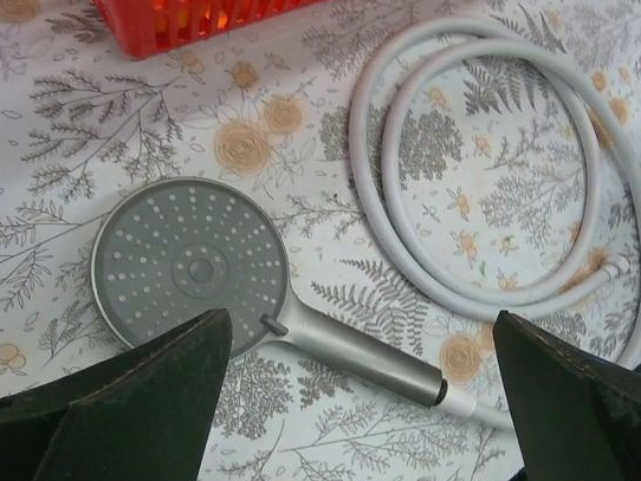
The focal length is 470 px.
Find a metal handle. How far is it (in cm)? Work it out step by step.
Position in the image: (337, 345)
Opposite edges: (282, 312), (438, 397)
Size in the image = √((438 - 282)² + (397 - 312)²) = 178 px
True size ≈ 12.7 cm
Distance = focal length · true size / size in the image = 470 · 12.7 / 178 = 33.5 cm
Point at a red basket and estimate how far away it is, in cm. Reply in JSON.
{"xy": [154, 14], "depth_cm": 25.7}
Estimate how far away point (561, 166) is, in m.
0.453
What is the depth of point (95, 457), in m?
0.076
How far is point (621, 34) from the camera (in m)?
0.514
